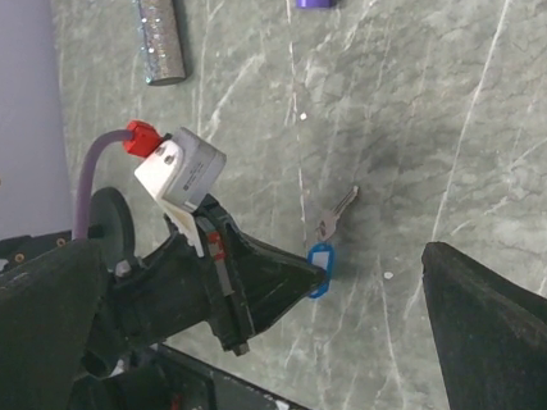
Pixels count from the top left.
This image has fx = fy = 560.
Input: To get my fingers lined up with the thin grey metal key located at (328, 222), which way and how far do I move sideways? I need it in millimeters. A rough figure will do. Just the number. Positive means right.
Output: 44
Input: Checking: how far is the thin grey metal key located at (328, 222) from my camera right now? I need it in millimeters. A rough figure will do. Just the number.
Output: 445
